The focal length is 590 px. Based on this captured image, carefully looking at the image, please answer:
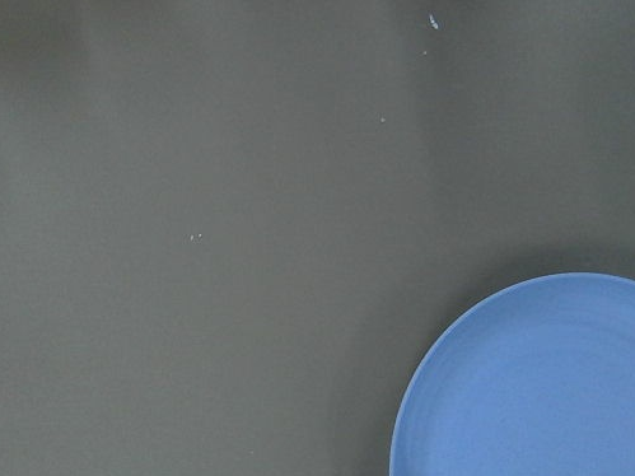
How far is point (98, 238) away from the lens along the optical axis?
0.349 m

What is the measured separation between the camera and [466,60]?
374 millimetres

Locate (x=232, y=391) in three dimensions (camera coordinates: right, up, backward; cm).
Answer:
(-4.9, -8.9, -34.1)

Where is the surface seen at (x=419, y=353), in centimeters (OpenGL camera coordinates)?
(6.1, -6.9, -34.9)

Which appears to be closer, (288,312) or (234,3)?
(288,312)

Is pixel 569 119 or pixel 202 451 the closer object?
pixel 202 451

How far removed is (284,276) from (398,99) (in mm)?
130

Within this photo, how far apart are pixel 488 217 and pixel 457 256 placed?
0.031 meters

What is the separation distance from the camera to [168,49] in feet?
1.199

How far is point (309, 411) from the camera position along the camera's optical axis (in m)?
0.342

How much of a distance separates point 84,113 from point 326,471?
25.4 centimetres

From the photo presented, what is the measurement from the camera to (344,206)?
0.358m

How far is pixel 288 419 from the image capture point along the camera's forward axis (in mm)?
341

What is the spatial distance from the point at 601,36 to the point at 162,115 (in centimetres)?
28.2

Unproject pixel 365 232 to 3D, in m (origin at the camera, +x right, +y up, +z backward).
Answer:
(0.029, 0.003, -0.357)

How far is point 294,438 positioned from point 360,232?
12.7cm

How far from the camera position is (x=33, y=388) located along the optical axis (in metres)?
0.336

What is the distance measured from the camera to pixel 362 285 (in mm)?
353

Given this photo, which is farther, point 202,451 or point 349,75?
point 349,75

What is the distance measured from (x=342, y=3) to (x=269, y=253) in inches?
6.45

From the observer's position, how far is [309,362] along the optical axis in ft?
1.133
